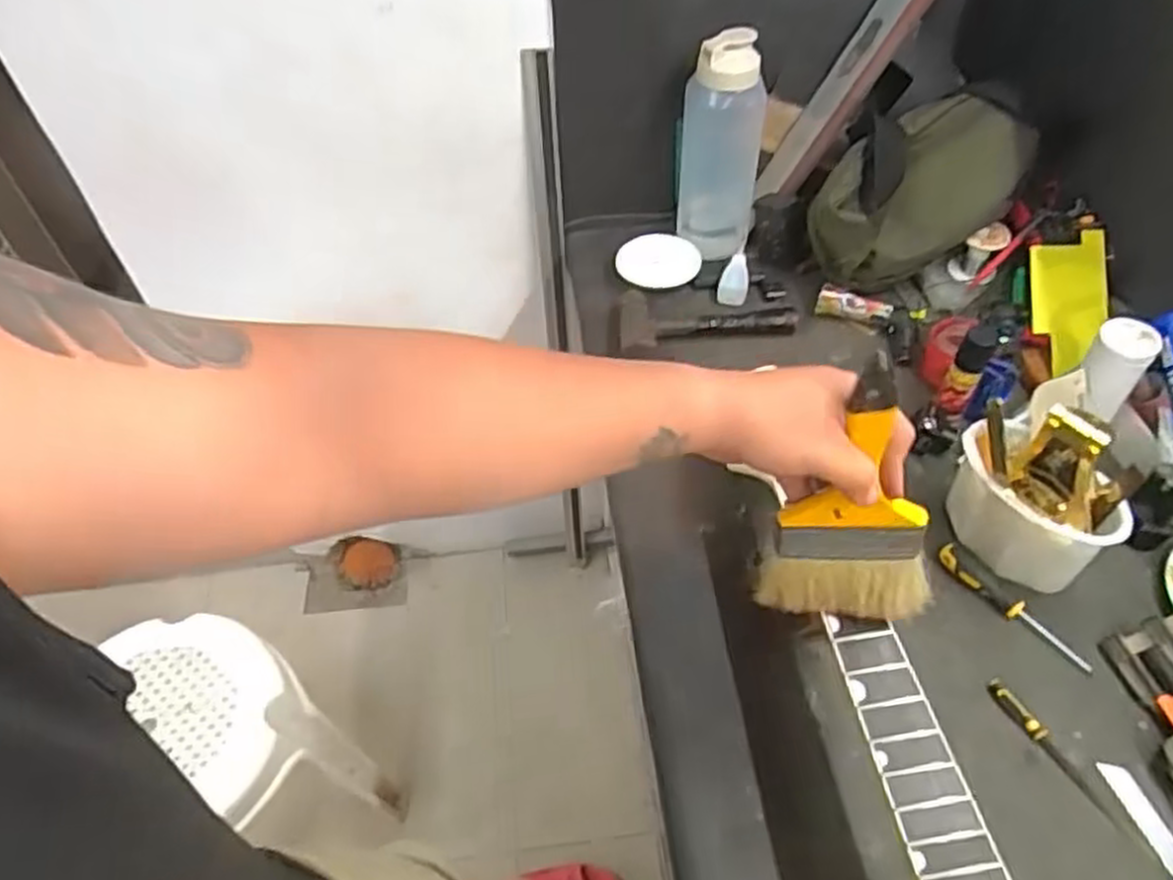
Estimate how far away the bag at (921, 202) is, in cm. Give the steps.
Edge pixels: (815, 261), (1024, 120)
Physical size ≈ 28.9 cm
Size in the image = √((1024 − 815)² + (261 − 120)²) = 252 px
Focal length ≈ 790 px
Depth = focal length × physical size / size in the image = 790 × 28.9 / 252 = 90.6 cm
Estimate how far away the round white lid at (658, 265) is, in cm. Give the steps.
Edge pixels: (613, 261), (702, 261)
Physical size ≈ 11.0 cm
Size in the image = 702 − 613 = 89 px
Depth = focal length × physical size / size in the image = 790 × 11.0 / 89 = 97.6 cm
